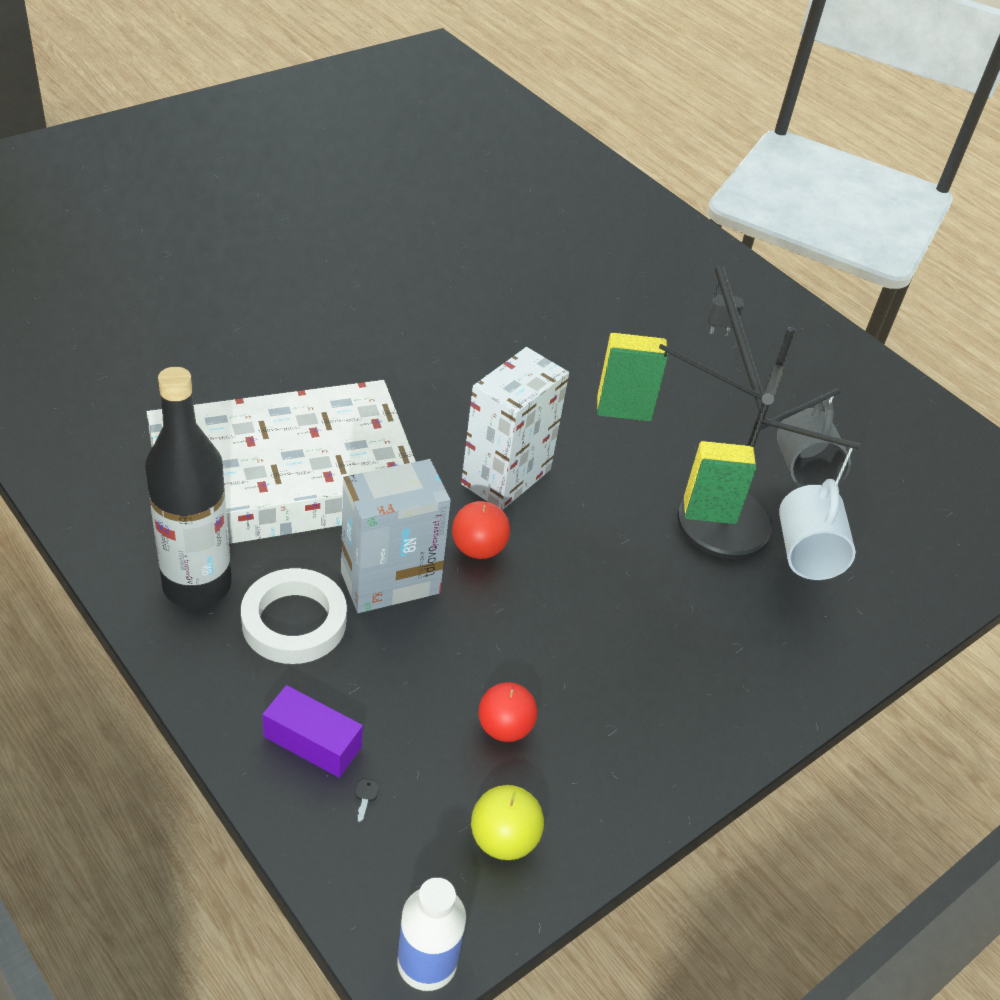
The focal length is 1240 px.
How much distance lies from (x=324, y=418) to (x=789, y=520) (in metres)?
0.567

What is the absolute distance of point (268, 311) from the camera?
1728mm

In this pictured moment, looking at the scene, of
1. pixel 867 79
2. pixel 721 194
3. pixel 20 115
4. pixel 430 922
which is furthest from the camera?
pixel 867 79

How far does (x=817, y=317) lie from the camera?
185.5 cm

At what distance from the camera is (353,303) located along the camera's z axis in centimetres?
176.1

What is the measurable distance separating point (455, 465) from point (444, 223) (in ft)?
1.742

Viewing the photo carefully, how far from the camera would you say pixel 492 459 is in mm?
1468

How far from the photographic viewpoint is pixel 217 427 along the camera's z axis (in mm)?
1483

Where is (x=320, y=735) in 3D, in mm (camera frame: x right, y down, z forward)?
(-176, 231, 1220)

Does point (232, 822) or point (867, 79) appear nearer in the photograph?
point (232, 822)

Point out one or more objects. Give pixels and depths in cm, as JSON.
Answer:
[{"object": "key", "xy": [366, 795], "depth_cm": 122.0}, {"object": "sponge", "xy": [631, 377], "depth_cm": 136.9}]

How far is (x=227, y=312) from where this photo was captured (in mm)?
1717

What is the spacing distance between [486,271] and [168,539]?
75.3cm

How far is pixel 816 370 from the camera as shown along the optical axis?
1766mm

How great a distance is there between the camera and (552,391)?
144.3 cm

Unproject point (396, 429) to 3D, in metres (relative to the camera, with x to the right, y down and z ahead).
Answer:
(-0.126, -0.086, 1.513)

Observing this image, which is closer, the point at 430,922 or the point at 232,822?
the point at 430,922

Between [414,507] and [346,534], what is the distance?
10.4cm
